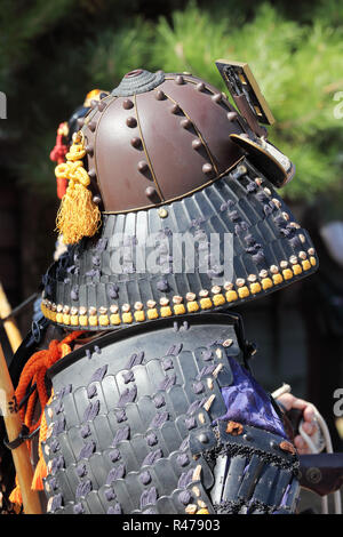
Q: Judging from the image, how far is the samurai helmet at column 173, row 205 from the orange tassel at column 77, row 197? Report lengths in cm. Digits only.
A: 12
Q: Tell me if the samurai helmet is nearer to the camera than 300 centimetres. True or false?
A: True
Q: Work out how far the body armor is from the camera's viewpoint. Report lengths in cm. Digits only.
A: 121
Q: What's the range from the camera to the spot at pixel column 78, row 425? Report lengths in cm. Digits only.
A: 127
Q: How far is the body armor at column 165, row 426 located from the spot at pixel column 186, row 144? Report lengths in cm. Digits only.
A: 36
Q: Looking at this photo, what's the depth of the orange tassel at column 77, row 197? Report lengths in cm. Digits only.
A: 129
Q: I need to know: is the spot at pixel column 186, row 144 over 80 centimetres from the camera? True or false?
A: True
Q: Compute the depth of the spot at pixel column 265, row 178 in camera coordinates. Report lengths in cm. Digits only.
A: 133
